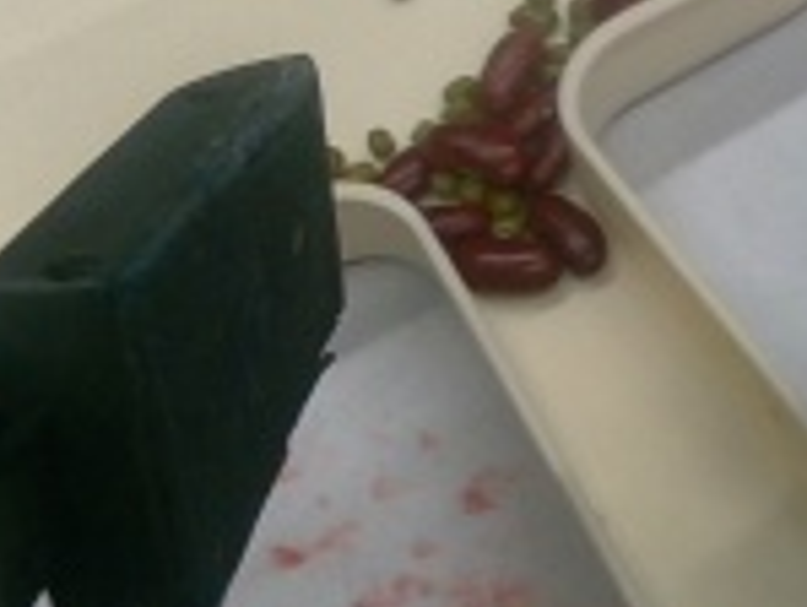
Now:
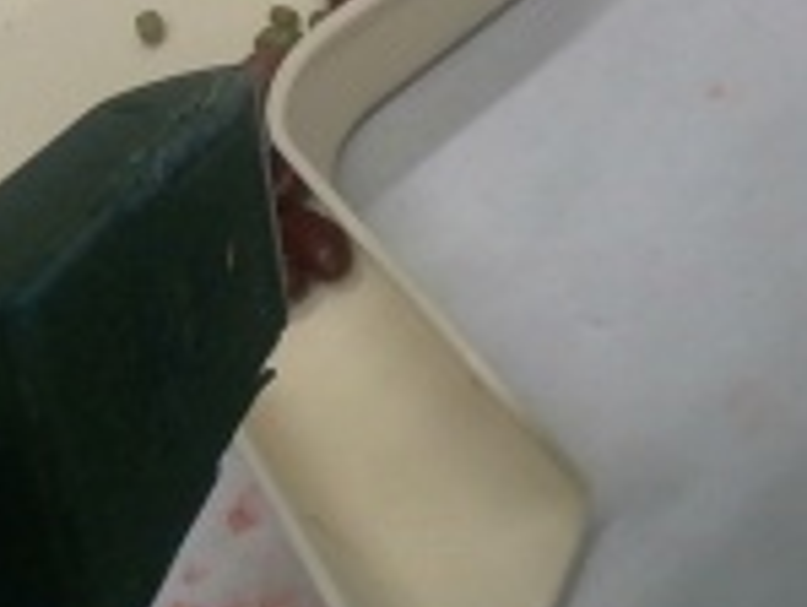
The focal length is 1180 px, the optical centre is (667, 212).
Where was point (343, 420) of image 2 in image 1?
[587, 418]
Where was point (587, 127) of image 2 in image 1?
out of view
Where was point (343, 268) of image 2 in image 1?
[600, 263]
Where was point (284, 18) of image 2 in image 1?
out of view
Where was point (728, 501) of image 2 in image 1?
out of view
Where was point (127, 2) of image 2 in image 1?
out of view
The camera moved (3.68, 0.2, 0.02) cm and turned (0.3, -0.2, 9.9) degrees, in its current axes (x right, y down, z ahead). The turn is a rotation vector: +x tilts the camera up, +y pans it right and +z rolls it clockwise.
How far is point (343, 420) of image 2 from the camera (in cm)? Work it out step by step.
In image 1: (587, 418)
Lens distortion: small
With the camera's turn undone = (587, 418) rotated by (-0.3, 0.2, -9.9) degrees = (628, 435)
Shift in x = 628 − 343 = 285 px
Pixels from centre = 628 − 667 = -39 px
Depth = (focal length × move right − pixels from centre × move ahead) / shift = (1180 × 3.68 − (-39) × 0.02) / 285 = (4342.4 − (-0.78)) / 285 = 4343.18 / 285 = 15.2 cm
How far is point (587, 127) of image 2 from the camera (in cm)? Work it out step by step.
In image 1: out of view, so can't triangulate
Depth by eye ≈ 16.8 cm
